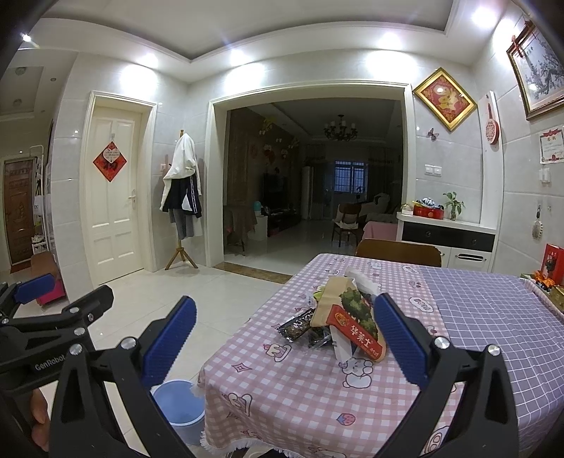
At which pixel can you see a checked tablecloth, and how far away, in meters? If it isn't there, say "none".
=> (300, 388), 0.3m
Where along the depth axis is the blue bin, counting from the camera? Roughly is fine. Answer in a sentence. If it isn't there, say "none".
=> The camera is 0.7m from the blue bin.
